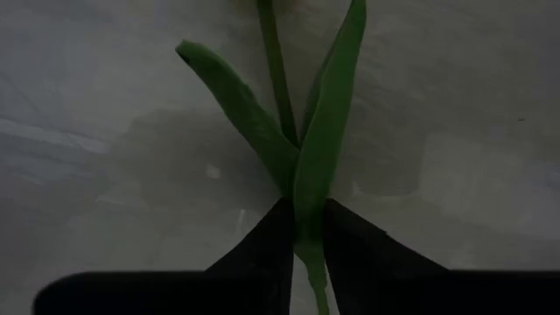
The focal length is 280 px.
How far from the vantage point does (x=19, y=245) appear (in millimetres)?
115

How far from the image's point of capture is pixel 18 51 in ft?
0.307

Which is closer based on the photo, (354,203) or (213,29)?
(213,29)

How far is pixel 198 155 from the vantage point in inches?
4.20

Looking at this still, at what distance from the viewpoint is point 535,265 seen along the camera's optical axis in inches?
5.10

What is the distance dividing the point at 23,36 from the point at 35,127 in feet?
0.100

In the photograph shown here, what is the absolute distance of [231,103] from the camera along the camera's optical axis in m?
0.099

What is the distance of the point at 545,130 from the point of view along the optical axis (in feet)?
0.361

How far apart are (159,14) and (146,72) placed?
0.019 metres

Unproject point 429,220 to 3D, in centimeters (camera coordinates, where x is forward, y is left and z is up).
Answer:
(12.0, -6.3, -2.6)

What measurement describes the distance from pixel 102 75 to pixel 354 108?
0.090m

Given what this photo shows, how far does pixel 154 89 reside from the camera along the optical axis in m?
0.099

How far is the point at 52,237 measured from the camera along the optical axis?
0.115m

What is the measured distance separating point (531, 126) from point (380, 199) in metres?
0.064

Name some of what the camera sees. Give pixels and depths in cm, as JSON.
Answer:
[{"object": "green stem", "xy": [308, 229], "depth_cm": 10.7}]

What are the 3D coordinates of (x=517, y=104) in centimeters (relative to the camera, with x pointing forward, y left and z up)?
(10.6, -8.9, 2.1)
